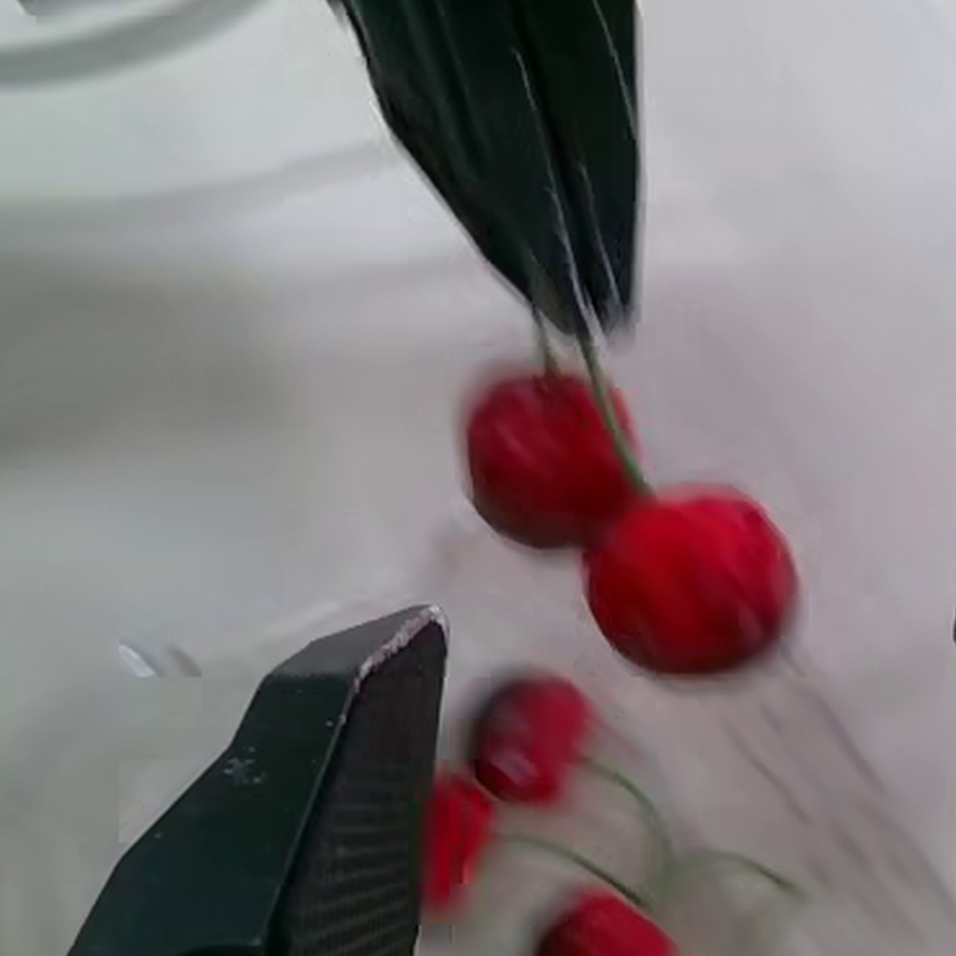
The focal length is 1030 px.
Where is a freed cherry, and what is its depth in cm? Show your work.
Position in the image: (530, 732)
Edges: (500, 797), (559, 679)
Apparent span = √((559 − 500)² + (797 − 679)²) = 132 px
True span ≈ 3.0 cm
Depth = focal length × true span ÷ apparent span = 1030 × 3.0 ÷ 132 = 23.4 cm
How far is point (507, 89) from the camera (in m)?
0.109
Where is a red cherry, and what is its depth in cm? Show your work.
Position in the image: (693, 580)
Edges: (600, 629), (781, 539)
Apparent span = √((781 − 600)² + (629 − 539)²) = 202 px
True span ≈ 2.6 cm
Depth = focal length × true span ÷ apparent span = 1030 × 2.6 ÷ 202 = 13.3 cm
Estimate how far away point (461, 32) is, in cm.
10.8
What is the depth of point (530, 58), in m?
0.108
